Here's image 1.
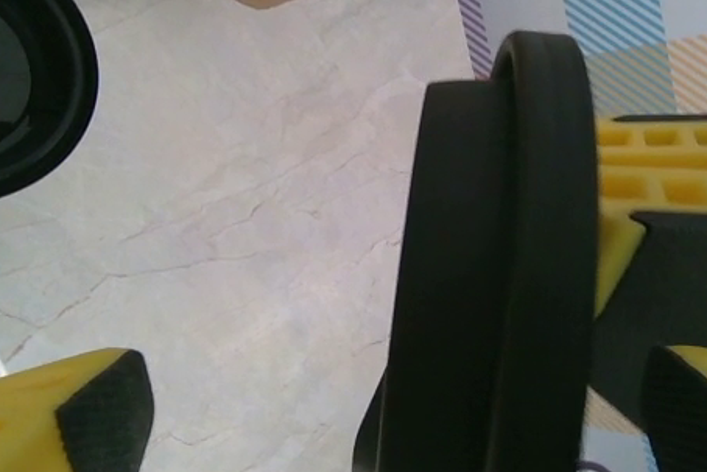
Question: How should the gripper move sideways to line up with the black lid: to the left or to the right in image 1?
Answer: left

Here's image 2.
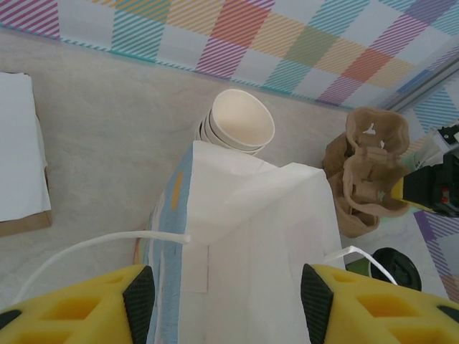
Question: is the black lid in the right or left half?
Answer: right

